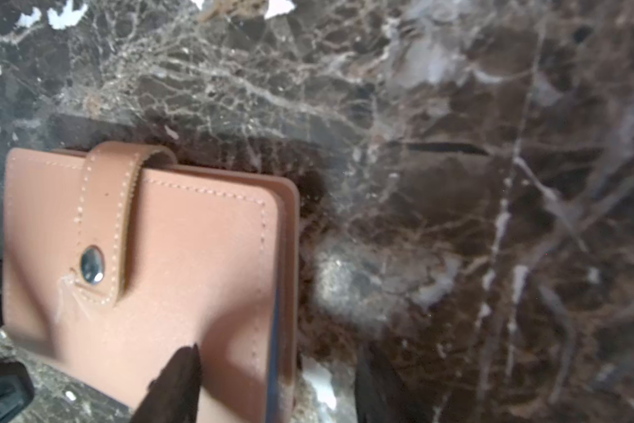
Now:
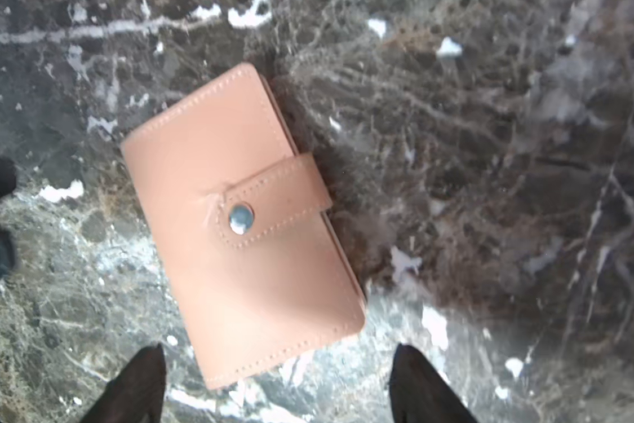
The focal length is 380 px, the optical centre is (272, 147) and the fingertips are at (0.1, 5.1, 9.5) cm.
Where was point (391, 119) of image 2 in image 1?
[229, 117]
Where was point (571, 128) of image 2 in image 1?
[451, 93]
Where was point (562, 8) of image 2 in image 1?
out of view
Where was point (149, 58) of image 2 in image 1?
out of view
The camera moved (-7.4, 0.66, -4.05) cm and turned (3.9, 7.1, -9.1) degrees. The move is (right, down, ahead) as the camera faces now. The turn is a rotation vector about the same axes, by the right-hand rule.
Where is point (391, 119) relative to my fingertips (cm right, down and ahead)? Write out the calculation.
In image 1: (229, 117)
Lens distortion: small
Without the rotation = (229, 117) rotated by (-3.9, -7.1, 9.1) degrees = (184, 132)
Shift in x = 184 - 391 = -207 px
Pixels from centre = 184 - 272 = -88 px
Depth = (focal length * move right - pixels from centre * move ahead) / shift = (380 * (-7.4) - (-88) * (-4.05)) / (-207) = (-2812 - 356.4) / (-207) = -3168.4 / (-207) = 15.3 cm
Right of the camera = (x - centre x) * depth / focal length = (391 - 272) * 15.3 / 380 = 4.8 cm
Down from the camera = (y - centre y) * depth / focal length = (119 - 147) * 15.3 / 380 = -1.1 cm
Offset = (right, down, depth) - fingertips = (4.8, -1.1, 15.3) - (0.1, 5.1, 9.5) = (4.7, -6.2, 5.8) cm
Would closing now pinch that exact spot? no
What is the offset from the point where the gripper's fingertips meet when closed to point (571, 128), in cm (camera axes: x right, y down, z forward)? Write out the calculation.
In image 1: (451, 93)
Lens distortion: small
Without the rotation = (451, 93) rotated by (-3.9, -7.1, 9.1) degrees = (400, 145)
Shift in x = 400 - 571 = -171 px
Pixels from centre = 400 - 272 = 128 px
Depth = (focal length * move right - pixels from centre * move ahead) / shift = (380 * (-7.4) - 128 * (-4.05)) / (-171) = (-2812 - (-518.4)) / (-171) = -2293.6 / (-171) = 13.4 cm
Right of the camera = (x - centre x) * depth / focal length = (571 - 272) * 13.4 / 380 = 10.5 cm
Down from the camera = (y - centre y) * depth / focal length = (128 - 147) * 13.4 / 380 = -0.7 cm
Offset = (right, down, depth) - fingertips = (10.5, -0.7, 13.4) - (0.1, 5.1, 9.5) = (10.4, -5.8, 3.9) cm
Would closing now pinch that exact spot? no
